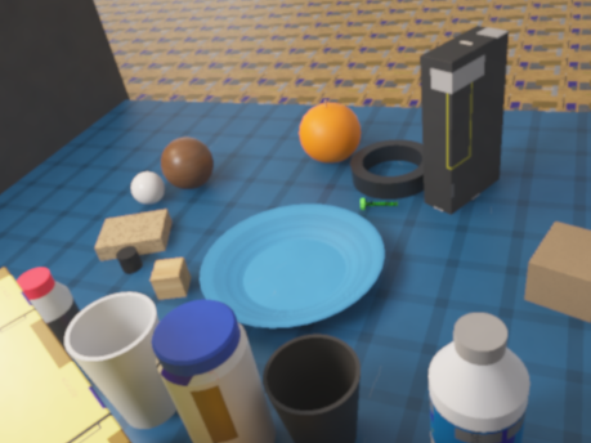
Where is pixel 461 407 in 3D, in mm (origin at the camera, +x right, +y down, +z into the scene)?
(100, 111, 334)

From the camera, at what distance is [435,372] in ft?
1.16

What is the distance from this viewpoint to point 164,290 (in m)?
0.60

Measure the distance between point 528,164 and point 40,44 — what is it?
752 millimetres

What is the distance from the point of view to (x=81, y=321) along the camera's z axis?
45.5cm

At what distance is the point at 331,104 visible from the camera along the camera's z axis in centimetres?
75.2

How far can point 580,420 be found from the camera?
419 millimetres

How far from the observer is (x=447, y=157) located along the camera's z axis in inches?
23.74

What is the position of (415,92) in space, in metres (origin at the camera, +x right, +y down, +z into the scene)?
(0.542, -0.585, 2.550)

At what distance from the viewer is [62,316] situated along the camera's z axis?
1.754 ft

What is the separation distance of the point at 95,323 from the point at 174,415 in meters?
0.10

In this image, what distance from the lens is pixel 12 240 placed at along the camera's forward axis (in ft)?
2.48

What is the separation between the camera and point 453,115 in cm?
57.2

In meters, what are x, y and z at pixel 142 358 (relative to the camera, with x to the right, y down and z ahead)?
(-0.116, 0.104, 0.429)
